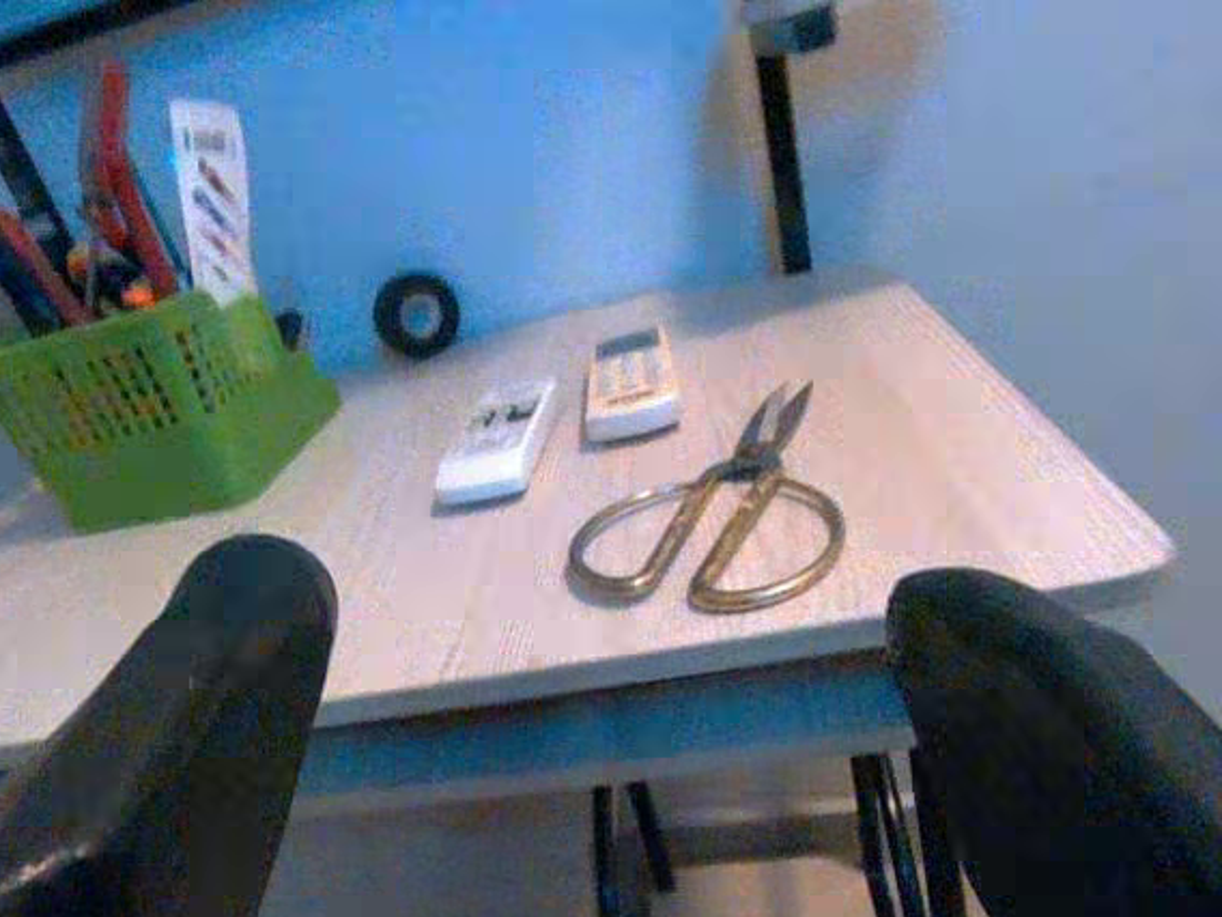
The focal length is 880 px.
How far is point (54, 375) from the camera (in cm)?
48.2
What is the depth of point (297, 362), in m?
0.585
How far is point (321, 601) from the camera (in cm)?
9.8
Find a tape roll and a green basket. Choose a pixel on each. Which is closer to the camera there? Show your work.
Tape roll: pixel (416, 313), depth ≈ 68.5 cm
Green basket: pixel (149, 412), depth ≈ 48.5 cm
Comparison: 48.5 < 68.5
Closer to the camera: green basket
